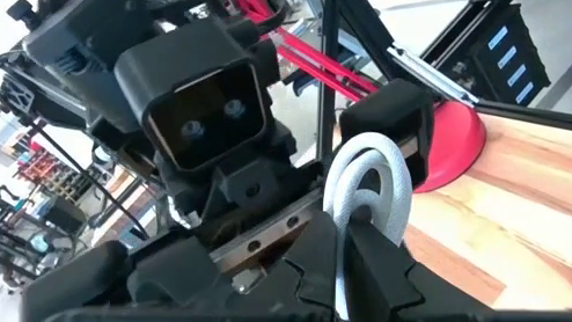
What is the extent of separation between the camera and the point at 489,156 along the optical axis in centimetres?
44.5

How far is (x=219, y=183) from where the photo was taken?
0.532ft

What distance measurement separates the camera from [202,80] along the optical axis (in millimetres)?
138

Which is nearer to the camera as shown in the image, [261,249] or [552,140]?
[261,249]

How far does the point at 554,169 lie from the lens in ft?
1.23

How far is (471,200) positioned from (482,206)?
0.02 meters

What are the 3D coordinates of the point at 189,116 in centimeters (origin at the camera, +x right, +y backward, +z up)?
(-3.6, -14.4, 1.7)

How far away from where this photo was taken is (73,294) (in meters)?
0.13

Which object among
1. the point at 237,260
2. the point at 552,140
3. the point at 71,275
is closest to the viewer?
the point at 71,275

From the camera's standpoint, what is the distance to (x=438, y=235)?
42.2 cm

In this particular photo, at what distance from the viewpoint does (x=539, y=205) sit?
0.36 m

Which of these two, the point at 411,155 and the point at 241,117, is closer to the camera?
the point at 241,117

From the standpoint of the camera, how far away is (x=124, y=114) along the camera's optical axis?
0.20 m

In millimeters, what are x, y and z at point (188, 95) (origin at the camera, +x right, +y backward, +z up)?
(-35, -139, 24)

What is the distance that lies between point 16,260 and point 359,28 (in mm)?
5468

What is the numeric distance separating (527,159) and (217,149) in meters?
0.39

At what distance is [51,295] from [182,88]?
8.4 centimetres

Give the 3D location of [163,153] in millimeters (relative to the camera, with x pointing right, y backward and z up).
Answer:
(-47, -149, 3)

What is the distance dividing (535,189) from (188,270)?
15.03 inches

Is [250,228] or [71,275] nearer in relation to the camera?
[71,275]

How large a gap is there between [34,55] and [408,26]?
2757 millimetres

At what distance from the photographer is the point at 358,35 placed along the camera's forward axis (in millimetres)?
551

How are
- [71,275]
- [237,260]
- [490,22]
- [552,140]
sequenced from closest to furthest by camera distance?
[71,275] → [237,260] → [552,140] → [490,22]
